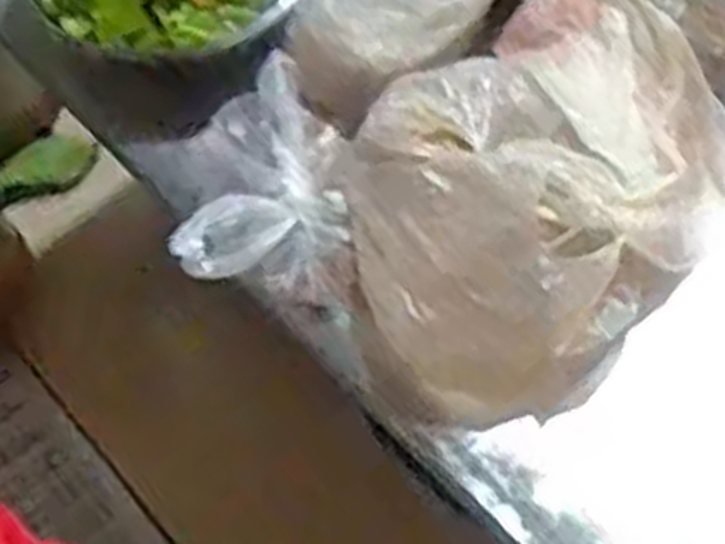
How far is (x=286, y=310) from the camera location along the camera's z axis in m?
0.820

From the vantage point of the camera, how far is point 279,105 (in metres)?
0.849

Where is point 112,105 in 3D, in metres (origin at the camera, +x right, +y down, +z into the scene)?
(-0.346, -0.238, 1.744)

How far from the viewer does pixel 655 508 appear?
737 mm

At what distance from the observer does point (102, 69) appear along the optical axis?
1.727 meters

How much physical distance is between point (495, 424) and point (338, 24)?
0.288m

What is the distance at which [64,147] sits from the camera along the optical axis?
1.730 m

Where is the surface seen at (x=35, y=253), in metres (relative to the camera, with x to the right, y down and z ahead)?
(-0.450, -0.029, 1.758)

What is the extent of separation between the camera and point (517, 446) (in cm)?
75.7

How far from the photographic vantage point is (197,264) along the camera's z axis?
0.761 metres

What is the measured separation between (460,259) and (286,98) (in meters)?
0.193

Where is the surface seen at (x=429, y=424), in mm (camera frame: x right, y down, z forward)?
(46, 98, 780)

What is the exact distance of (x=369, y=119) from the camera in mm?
817

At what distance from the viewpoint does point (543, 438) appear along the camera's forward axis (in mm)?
758
